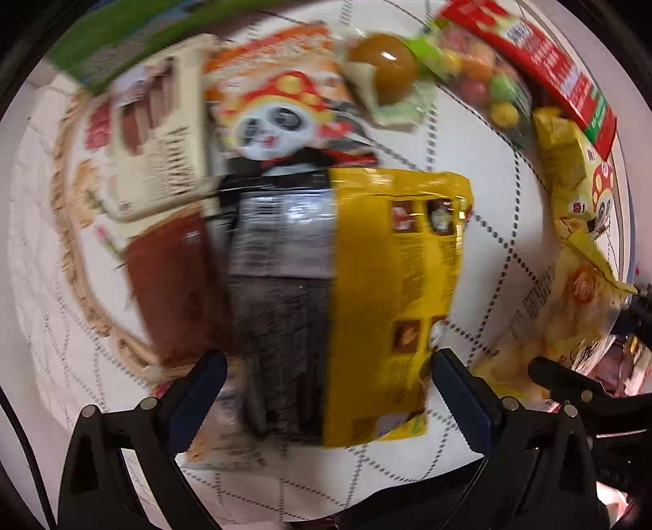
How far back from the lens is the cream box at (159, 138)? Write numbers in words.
one hundred millimetres
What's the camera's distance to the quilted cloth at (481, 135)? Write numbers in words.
one hundred millimetres
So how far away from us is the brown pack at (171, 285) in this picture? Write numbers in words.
one hundred eighteen millimetres
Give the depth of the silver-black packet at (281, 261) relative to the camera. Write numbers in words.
one hundred five millimetres
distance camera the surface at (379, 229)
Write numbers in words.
one hundred two millimetres
